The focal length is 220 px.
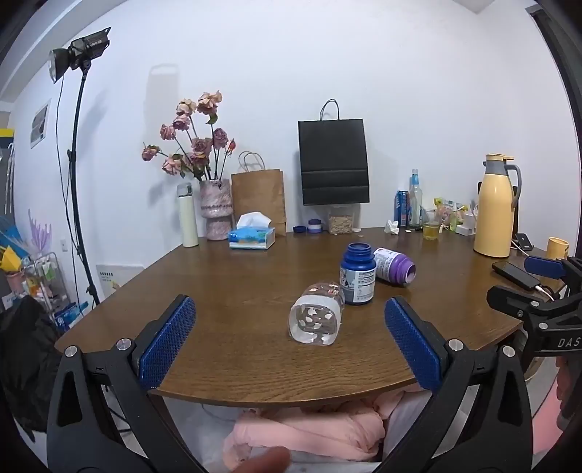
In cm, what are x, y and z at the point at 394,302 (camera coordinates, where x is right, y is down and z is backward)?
(5.3, 3.5, -9.9)

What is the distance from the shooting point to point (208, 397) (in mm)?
179

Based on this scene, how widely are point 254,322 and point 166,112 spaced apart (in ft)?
3.287

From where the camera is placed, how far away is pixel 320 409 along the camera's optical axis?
0.302 metres

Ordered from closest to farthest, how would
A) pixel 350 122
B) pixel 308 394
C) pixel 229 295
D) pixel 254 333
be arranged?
pixel 308 394
pixel 254 333
pixel 229 295
pixel 350 122

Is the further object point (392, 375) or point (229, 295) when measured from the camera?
point (229, 295)

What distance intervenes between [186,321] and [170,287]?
421 millimetres

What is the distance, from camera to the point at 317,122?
75.6cm

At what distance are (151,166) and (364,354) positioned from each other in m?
1.080

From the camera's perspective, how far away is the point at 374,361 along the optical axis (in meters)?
0.226

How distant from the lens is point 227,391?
191 millimetres

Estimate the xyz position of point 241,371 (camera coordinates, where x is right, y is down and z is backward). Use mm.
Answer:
(-57, 166, -225)

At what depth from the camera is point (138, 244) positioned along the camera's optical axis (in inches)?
37.72

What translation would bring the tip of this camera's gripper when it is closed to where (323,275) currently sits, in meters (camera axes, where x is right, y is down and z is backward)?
(0.077, 0.064, -0.364)

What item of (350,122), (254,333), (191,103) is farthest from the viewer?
(350,122)

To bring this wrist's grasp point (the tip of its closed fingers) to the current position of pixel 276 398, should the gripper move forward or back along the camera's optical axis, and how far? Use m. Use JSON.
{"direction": "forward", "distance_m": 0.054}

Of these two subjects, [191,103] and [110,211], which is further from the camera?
[110,211]

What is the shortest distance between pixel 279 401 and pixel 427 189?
1071mm

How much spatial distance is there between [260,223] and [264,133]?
0.398 metres

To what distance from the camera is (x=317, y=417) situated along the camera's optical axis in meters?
0.270

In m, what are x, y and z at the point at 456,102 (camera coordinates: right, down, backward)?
(0.919, -0.711, -0.813)

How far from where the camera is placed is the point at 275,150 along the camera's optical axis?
884 millimetres

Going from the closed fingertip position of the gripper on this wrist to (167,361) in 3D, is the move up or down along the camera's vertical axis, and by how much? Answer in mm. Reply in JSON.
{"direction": "down", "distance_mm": 19}

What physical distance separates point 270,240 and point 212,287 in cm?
32.2

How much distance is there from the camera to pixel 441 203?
34.73 inches

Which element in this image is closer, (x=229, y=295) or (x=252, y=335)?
(x=252, y=335)

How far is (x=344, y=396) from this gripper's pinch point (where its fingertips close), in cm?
15.6
